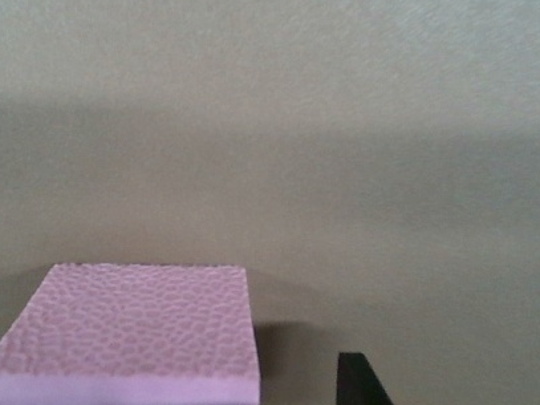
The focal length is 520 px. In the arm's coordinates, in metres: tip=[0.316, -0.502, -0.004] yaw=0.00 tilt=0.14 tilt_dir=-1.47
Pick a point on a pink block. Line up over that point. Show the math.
Pink block: pixel (118, 389)
Spot straight below the gripper: (187, 369)
Offset right in the image ≈ -0.011 m
Offset up in the image ≈ 0.032 m, ignoring height (the point only appears below the landing spot because of the viewpoint)
Image right, in the arm's axes = (cos(yaw), sin(yaw)) = (cos(0.00), sin(0.00)) = (1.000, 0.000)
Image up, in the arm's axes = (-sin(yaw), cos(yaw)) = (0.000, 1.000)
Move = offset right × image right + offset up × image up = -0.011 × (1.000, 0.000) + 0.032 × (0.000, 1.000) = (-0.011, 0.032) m
Target = tip + move = (0.316, -0.502) + (-0.011, 0.032) = (0.305, -0.470) m
Length of the move = √((-0.011)² + 0.032²) = 0.034 m
Lined up before the move (within 0.02 m)? 0.034 ≥ 0.02, so no
